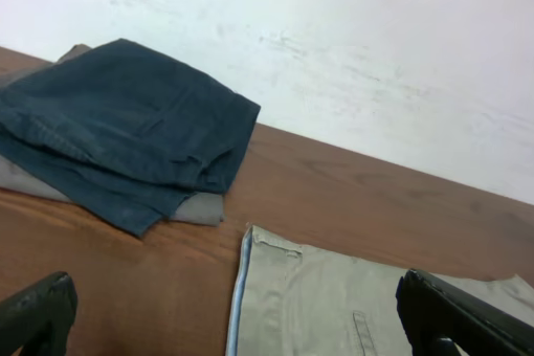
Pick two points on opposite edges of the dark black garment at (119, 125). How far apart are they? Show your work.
Actual size ≈ 27.4 cm
Edges: (34, 74), (226, 189)
Size in pixels = √((226 - 34)² + (189 - 74)²) = 224 px
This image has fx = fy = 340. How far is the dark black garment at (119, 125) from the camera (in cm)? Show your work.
Depth = focal length · actual size / size in pixels = 340 · 27.4 / 224 = 41.6 cm
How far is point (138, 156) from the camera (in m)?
0.352
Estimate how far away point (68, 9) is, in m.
0.526
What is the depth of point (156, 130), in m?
0.410
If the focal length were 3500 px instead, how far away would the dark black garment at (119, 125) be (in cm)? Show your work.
Depth = focal length · actual size / size in pixels = 3500 · 27.4 / 224 = 428.1 cm
